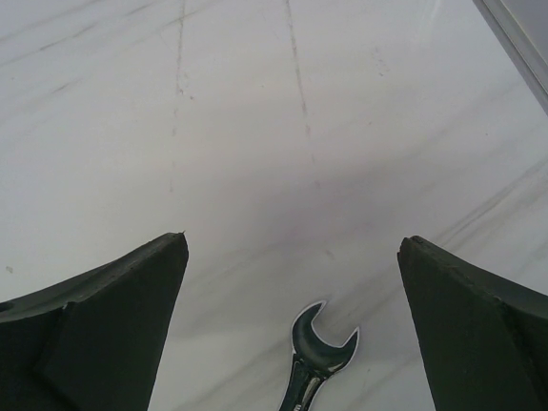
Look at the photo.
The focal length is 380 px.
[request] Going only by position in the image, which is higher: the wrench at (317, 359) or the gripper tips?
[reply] The gripper tips.
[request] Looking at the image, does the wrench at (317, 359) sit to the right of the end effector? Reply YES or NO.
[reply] YES.
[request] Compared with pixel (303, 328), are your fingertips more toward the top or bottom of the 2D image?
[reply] Top.
